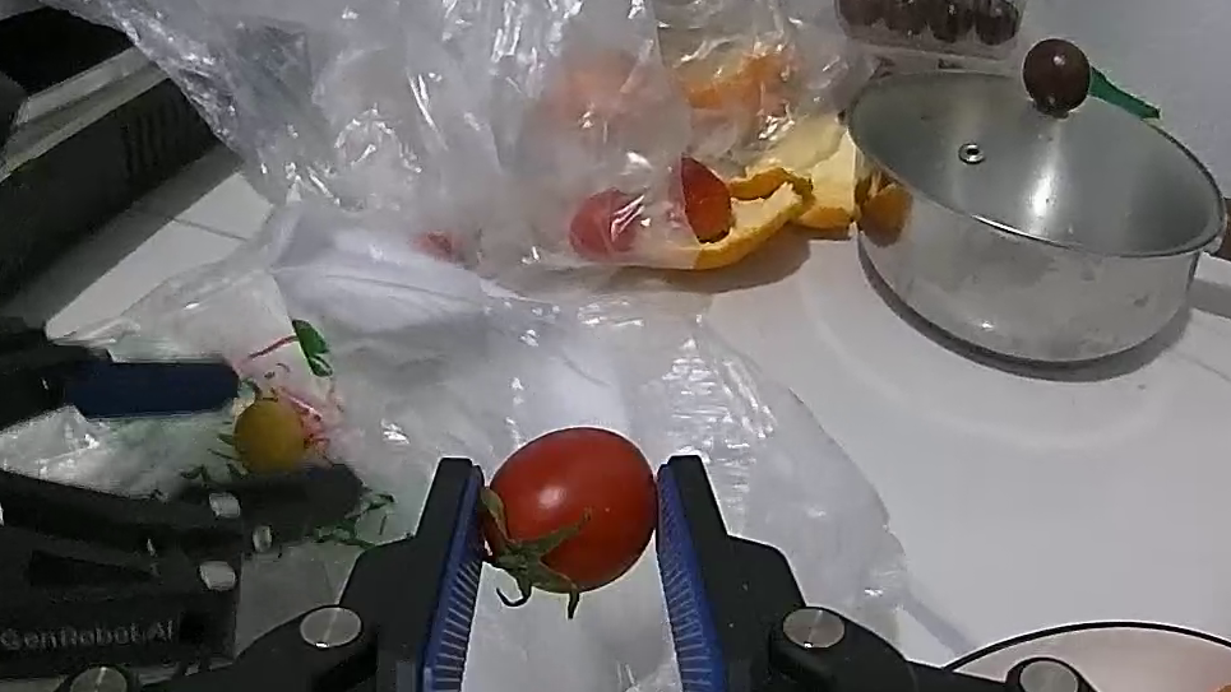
**Question:** Bucketing x into two bins where bin 0 is the left half, which does the part of the cherry box seen at column 931, row 1 fall in, column 0 or column 1?
**Answer:** Column 1

**Question:** Moving the cherry box seen at column 931, row 1 which way, right or left, would make it less off-centre in the picture?
**Answer:** Left

